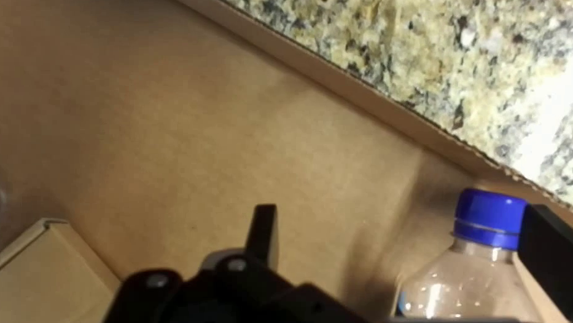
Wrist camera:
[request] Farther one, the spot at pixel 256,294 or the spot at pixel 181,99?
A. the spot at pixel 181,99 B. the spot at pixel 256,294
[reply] A
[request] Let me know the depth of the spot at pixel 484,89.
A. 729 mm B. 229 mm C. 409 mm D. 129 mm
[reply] B
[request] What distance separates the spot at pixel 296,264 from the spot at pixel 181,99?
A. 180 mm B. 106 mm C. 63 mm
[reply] B
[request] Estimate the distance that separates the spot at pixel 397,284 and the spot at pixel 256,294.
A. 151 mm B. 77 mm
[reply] A
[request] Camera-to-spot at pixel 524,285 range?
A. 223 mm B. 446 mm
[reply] A
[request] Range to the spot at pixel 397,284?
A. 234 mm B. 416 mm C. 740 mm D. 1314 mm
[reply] A
